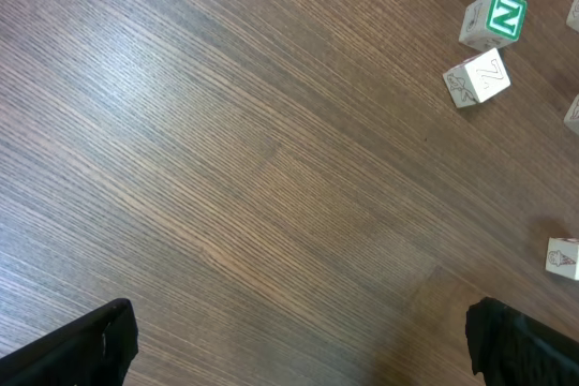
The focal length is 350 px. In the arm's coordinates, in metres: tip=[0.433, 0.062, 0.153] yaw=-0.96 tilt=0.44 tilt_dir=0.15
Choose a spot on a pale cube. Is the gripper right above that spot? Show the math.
Pale cube: pixel (577, 257)
Where the gripper would land: (259, 225)
Offset right in the picture ≈ 0.257 m
Offset up in the picture ≈ -0.029 m
Picture right, in the arm's axes = (cos(yaw), sin(yaw)) = (cos(-0.96), sin(-0.96)) = (0.574, -0.819)
Picture up, in the arm's axes = (-sin(yaw), cos(yaw)) = (0.819, 0.574)
Move = offset right × picture right + offset up × picture up = 0.257 × (0.574, -0.819) + (-0.029) × (0.819, 0.574) = (0.124, -0.227) m
Target = tip + move = (0.433, 0.062) + (0.124, -0.227) = (0.557, -0.165) m
Distance to move = √(0.124² + (-0.227)²) = 0.259 m
Lined up (within 0.02 m)? 0.259 ≥ 0.02, so no
